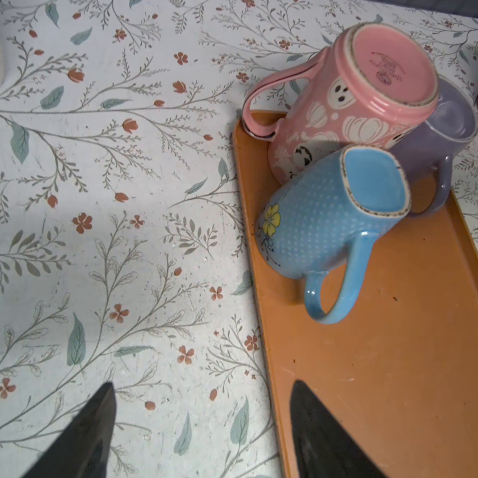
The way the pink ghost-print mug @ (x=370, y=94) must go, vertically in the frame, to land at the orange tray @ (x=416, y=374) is down.
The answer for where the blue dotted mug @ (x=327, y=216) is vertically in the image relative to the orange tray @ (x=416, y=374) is up.
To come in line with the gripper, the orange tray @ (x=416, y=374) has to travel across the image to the left.
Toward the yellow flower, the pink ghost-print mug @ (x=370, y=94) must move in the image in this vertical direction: down.
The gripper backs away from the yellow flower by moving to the left.
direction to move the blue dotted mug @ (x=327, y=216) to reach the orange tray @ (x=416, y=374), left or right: right
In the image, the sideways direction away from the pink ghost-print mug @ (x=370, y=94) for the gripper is left.
